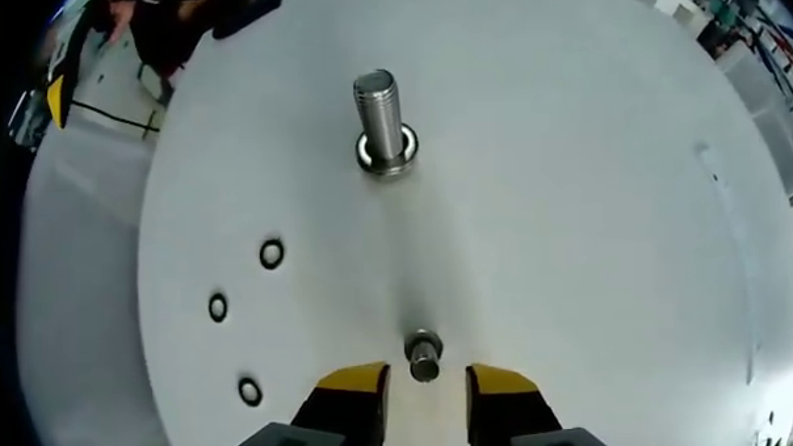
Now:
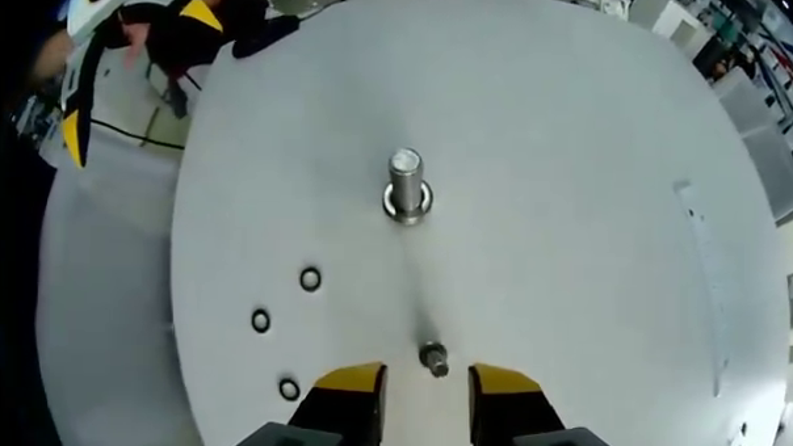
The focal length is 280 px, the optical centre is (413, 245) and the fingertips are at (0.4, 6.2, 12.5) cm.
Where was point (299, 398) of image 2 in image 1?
[264, 400]
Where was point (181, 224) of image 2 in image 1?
[151, 208]
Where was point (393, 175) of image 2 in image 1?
[362, 107]
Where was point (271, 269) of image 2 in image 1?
[231, 247]
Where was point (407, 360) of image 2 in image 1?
[391, 352]
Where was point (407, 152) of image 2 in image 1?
[378, 73]
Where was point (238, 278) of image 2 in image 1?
[198, 260]
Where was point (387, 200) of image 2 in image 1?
[362, 149]
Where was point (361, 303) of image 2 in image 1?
[332, 280]
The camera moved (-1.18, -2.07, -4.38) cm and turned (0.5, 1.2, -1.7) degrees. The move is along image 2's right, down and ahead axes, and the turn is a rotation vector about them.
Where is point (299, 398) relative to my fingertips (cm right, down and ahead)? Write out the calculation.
Match in image 1: (264, 400)
Lens distortion: too large to triangulate
Estimated depth ~ 16.9 cm
Right of the camera ~ -8.3 cm
Down from the camera ~ 11.1 cm
Offset = (right, down, depth) - fingertips = (-8.3, 11.1, 16.9) - (0.4, 6.2, 12.5) = (-8.7, 4.9, 4.4) cm
Between the fingers? no
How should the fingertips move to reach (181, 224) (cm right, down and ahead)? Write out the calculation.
Match in image 1: (151, 208)
Lens distortion: too large to triangulate
Estimated depth ~ 20.8 cm
Right of the camera ~ -23.3 cm
Down from the camera ~ -2.1 cm
Offset = (right, down, depth) - fingertips = (-23.3, -2.1, 20.8) - (0.4, 6.2, 12.5) = (-23.7, -8.3, 8.3) cm
Between the fingers? no
